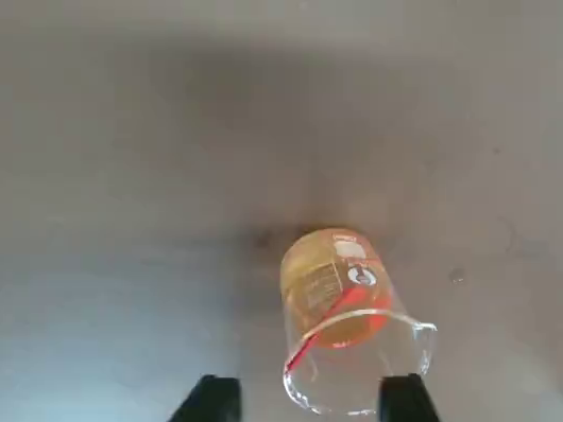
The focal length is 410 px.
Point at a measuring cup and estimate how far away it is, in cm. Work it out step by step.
Position in the image: (357, 354)
Edge pixels: (356, 233), (361, 412)
Apparent size = sqrt((361 - 356)**2 + (412 - 233)**2) = 179 px
Real size ~ 10.9 cm
Depth = focal length * real size / apparent size = 410 * 10.9 / 179 = 25.0 cm
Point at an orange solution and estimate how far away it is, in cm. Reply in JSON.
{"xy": [324, 279], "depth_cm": 22.8}
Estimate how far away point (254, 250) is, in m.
0.274
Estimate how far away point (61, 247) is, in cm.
25.0
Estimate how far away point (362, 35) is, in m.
0.216
